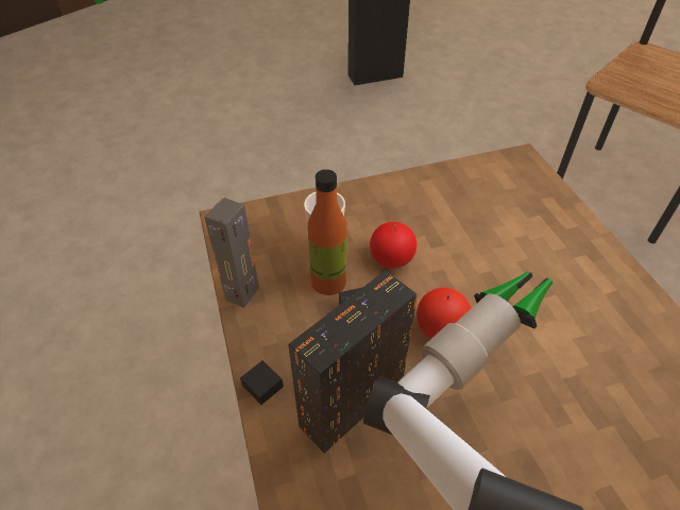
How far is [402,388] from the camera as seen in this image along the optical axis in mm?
610

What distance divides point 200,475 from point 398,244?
86.8cm

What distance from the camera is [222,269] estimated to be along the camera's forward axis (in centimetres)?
83.8

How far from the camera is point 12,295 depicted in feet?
5.771

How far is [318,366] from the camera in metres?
0.581

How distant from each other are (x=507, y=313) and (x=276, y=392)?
0.350 m

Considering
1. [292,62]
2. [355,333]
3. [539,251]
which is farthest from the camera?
[292,62]

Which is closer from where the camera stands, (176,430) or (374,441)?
(374,441)

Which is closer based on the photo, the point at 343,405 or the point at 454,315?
the point at 343,405

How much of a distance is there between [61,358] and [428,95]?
6.208 ft

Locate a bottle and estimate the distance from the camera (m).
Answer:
(327, 237), 0.808 m

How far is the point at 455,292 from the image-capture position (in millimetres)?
820

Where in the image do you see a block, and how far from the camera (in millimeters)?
(261, 383), 775 millimeters

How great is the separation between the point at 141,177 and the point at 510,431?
71.82 inches

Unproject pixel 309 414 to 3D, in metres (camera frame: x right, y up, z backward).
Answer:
(-0.038, -0.201, -0.683)

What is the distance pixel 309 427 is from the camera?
2.345 ft

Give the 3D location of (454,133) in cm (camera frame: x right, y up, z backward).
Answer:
(49.5, 52.7, -235.5)

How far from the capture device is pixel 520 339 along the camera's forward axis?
0.851 m

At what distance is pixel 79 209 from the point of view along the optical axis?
2033 millimetres

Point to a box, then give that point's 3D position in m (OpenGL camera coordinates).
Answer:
(351, 357), at (0.013, -0.115, -0.610)
